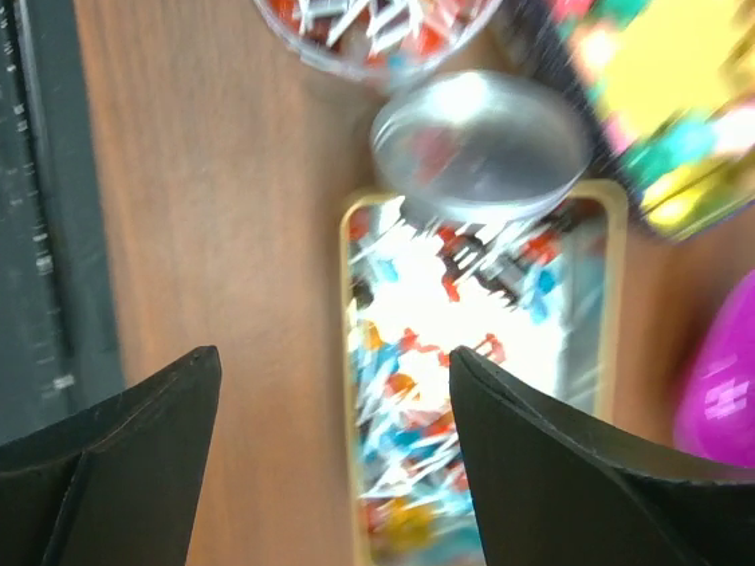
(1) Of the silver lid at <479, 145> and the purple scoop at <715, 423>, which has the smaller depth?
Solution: The silver lid is closest.
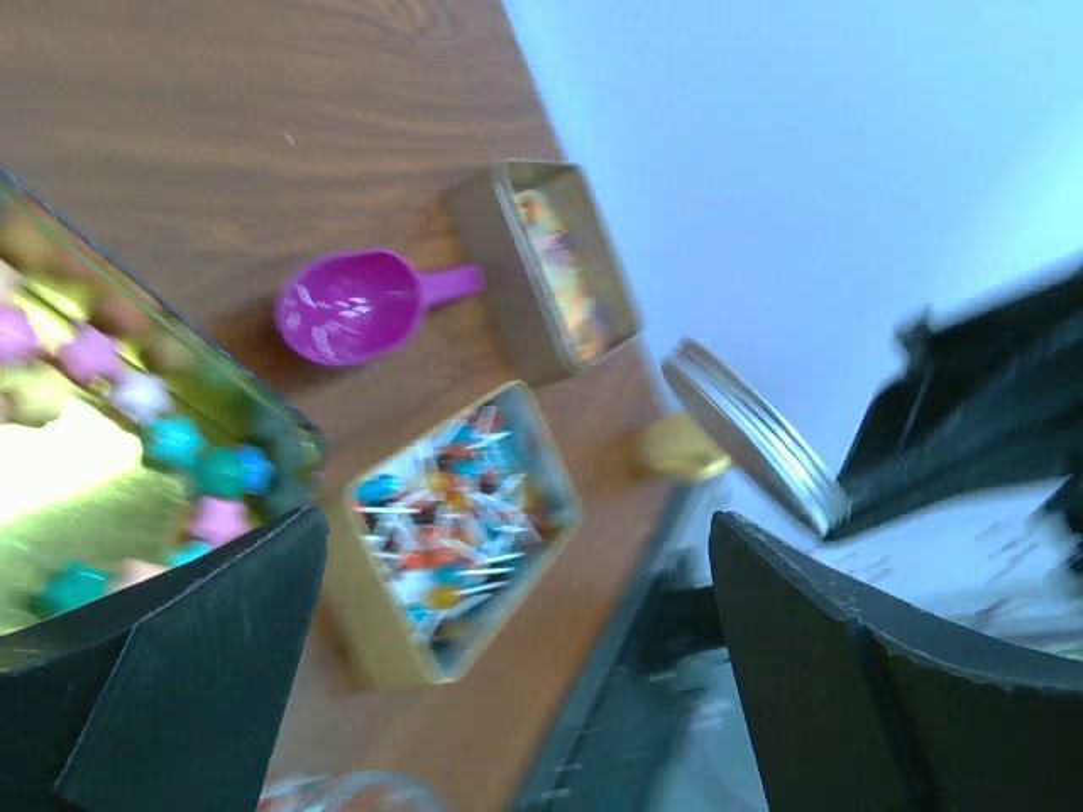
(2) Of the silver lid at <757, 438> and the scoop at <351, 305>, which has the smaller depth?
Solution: The silver lid is closest.
